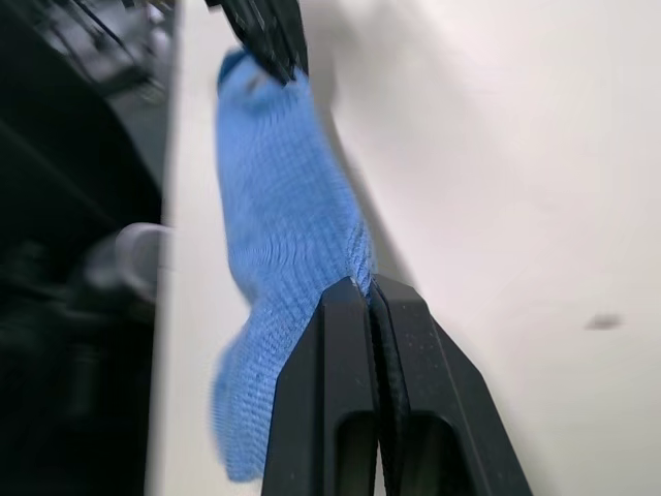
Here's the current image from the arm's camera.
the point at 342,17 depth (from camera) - 24 cm
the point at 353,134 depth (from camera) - 19 cm
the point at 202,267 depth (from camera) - 18 cm
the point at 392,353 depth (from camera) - 7 cm
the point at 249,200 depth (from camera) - 16 cm
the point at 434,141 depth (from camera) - 18 cm
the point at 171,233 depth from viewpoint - 20 cm
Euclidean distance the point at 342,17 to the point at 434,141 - 12 cm
